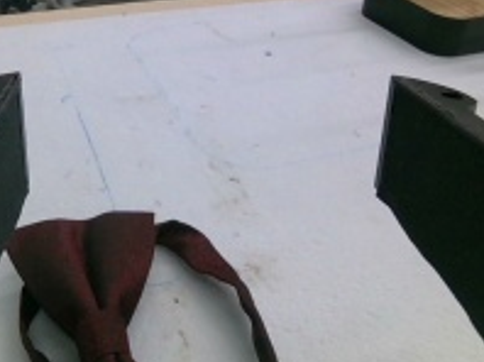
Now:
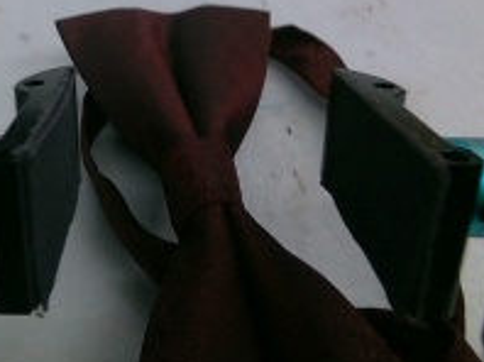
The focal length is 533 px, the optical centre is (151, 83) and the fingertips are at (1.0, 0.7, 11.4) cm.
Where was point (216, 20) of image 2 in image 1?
[115, 223]
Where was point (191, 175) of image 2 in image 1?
[94, 336]
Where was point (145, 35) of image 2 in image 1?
[65, 239]
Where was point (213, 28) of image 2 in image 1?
[113, 229]
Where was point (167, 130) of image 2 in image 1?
[78, 307]
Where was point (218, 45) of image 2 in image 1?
[116, 241]
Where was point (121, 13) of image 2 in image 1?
[47, 224]
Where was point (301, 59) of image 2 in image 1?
[182, 245]
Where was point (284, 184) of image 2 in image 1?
[173, 343]
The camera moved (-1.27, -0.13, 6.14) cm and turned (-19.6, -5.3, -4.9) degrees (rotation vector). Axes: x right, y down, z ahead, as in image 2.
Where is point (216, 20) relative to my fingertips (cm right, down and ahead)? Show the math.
In image 1: (115, 223)
Lens distortion: small
Without the rotation = (115, 223) rotated by (19.6, 5.3, 4.9) degrees = (161, 36)
Parallax in x = 161 − 216 = -55 px
Pixels from centre = 161 − 151 = 10 px
Depth = (focal length × move right − pixels from centre × move ahead) ÷ parallax = (533 × (-1.27) − 10 × 6.14) ÷ (-55) = (-676.91 − 61.4) ÷ (-55) = -738.31 ÷ (-55) = 13.4 cm
Right of the camera = (x − centre x) × depth ÷ focal length = (216 − 151) × 13.4 ÷ 533 = 1.6 cm
Down from the camera = (y − centre y) × depth ÷ focal length = (20 − 83) × 13.4 ÷ 533 = -1.6 cm
Offset = (right, down, depth) − fingertips = (1.6, -1.6, 13.4) − (1.0, 0.7, 11.4) = (0.6, -2.3, 2.0) cm
Is that point where the fingertips would close? no
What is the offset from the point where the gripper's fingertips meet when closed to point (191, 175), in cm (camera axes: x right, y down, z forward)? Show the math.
In image 1: (94, 336)
Lens distortion: small
Without the rotation = (94, 336) rotated by (19.6, 5.3, 4.9) degrees = (135, 133)
Parallax in x = 135 − 191 = -56 px
Pixels from centre = 135 − 151 = -16 px
Depth = (focal length × move right − pixels from centre × move ahead) ÷ parallax = (533 × (-1.27) − (-16) × 6.14) ÷ (-56) = (-676.91 − (-98.24)) ÷ (-56) = -578.67 ÷ (-56) = 10.3 cm
Right of the camera = (x − centre x) × depth ÷ focal length = (191 − 151) × 10.3 ÷ 533 = 0.8 cm
Down from the camera = (y − centre y) × depth ÷ focal length = (175 − 83) × 10.3 ÷ 533 = 1.8 cm
Offset = (right, down, depth) − fingertips = (0.8, 1.8, 10.3) − (1.0, 0.7, 11.4) = (-0.2, 1.1, -1.1) cm
Is that point where the fingertips would close? yes
